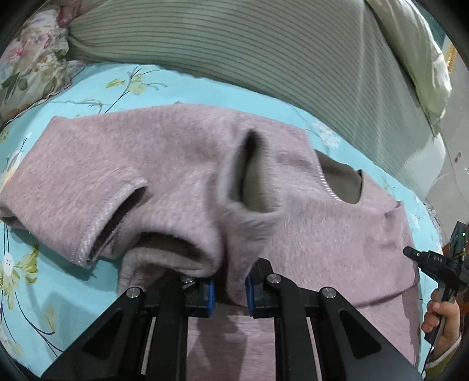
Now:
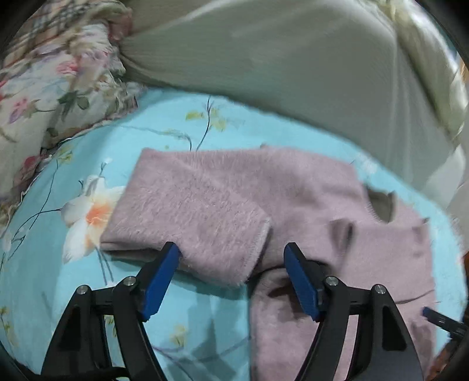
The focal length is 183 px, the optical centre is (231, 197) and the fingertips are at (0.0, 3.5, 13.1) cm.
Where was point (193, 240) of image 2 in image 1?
[39, 201]
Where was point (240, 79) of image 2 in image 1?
[172, 45]
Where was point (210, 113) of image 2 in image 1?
[132, 79]
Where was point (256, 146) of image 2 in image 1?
[170, 105]
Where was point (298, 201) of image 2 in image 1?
[197, 161]
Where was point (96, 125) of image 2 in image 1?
[33, 105]
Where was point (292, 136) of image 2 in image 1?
[225, 98]
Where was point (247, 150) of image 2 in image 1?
[152, 107]
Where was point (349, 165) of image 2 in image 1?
[301, 130]
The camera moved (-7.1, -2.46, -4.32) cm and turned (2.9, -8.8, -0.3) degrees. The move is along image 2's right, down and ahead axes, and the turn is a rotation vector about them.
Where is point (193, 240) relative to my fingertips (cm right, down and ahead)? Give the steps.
In image 1: (39, 201)
Lens distortion: too large to triangulate
Depth ≈ 12.4 cm
Right of the camera ≈ -2.7 cm
Down from the camera ≈ 3.1 cm
From the fingertips = (right, down, depth) - fingertips = (-2.7, 3.1, 12.4) - (0.0, 3.5, 13.1) = (-2.7, -0.4, -0.7) cm
Would closing now pinch that exact spot? maybe
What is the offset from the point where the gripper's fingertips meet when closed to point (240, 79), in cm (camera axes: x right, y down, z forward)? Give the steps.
In image 1: (172, 45)
Lens distortion: too large to triangulate
Depth ≈ 26.0 cm
Right of the camera ≈ 1.4 cm
Down from the camera ≈ -19.8 cm
From the fingertips = (right, down, depth) - fingertips = (1.4, -19.8, 26.0) - (0.0, 3.5, 13.1) = (1.4, -23.3, 12.9) cm
Would closing now pinch that exact spot? no
